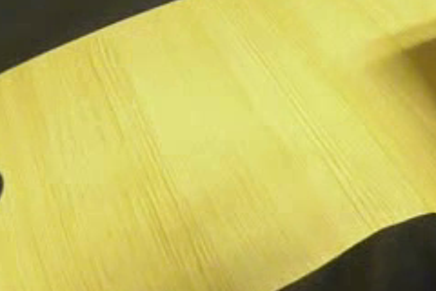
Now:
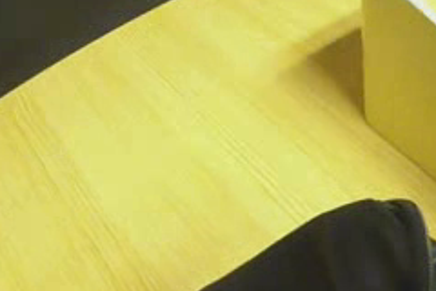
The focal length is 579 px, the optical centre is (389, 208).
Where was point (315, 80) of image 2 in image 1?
[404, 77]
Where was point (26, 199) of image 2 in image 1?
[89, 147]
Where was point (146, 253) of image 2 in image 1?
[204, 222]
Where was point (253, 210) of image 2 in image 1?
[319, 197]
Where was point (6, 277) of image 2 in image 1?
[53, 219]
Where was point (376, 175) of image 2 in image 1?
out of view
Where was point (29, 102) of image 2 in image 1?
[110, 50]
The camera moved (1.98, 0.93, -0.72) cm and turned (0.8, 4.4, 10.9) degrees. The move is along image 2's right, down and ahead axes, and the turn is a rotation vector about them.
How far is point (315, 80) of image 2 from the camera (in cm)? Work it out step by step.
In image 1: (404, 77)
Lens distortion: too large to triangulate
Depth by eye ≈ 53.7 cm
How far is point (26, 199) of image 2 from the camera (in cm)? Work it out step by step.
In image 1: (89, 147)
Lens distortion: too large to triangulate
Depth by eye ≈ 45.3 cm
